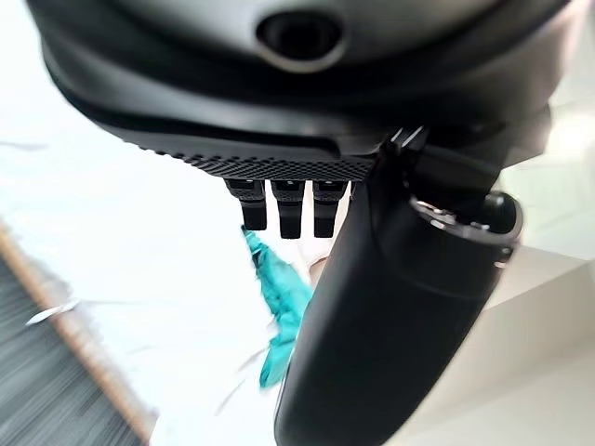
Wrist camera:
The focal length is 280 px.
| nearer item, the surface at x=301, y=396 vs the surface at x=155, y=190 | the surface at x=301, y=396 |
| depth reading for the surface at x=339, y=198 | 16.4 cm |
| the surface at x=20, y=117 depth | 42.6 cm |
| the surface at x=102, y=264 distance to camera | 48.3 cm |
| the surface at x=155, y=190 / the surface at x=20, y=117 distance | 21.4 cm |
